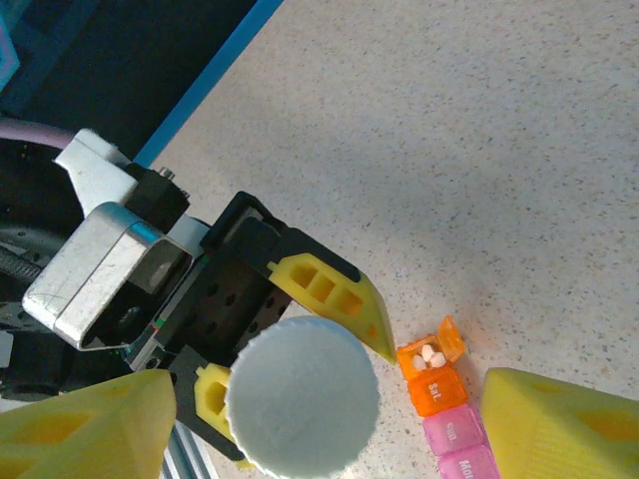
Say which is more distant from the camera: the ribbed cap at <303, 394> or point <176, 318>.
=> Point <176, 318>
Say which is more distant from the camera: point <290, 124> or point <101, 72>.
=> Point <101, 72>
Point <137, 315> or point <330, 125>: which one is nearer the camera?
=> Point <137, 315>
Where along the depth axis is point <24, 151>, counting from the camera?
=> 16.5 cm
